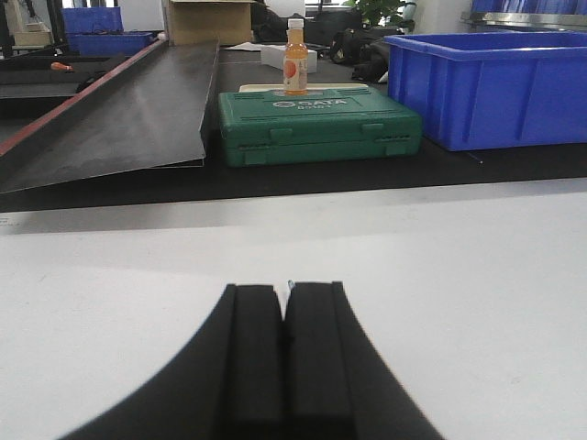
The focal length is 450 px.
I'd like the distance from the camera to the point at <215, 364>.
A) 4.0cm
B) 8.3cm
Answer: B) 8.3cm
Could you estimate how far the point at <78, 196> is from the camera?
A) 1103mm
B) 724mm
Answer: B) 724mm
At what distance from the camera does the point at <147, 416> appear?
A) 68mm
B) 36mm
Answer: A) 68mm
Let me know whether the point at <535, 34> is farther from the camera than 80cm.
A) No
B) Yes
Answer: B) Yes
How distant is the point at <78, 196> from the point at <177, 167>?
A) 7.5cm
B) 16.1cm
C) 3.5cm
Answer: B) 16.1cm
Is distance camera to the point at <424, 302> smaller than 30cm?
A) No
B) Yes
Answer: A) No
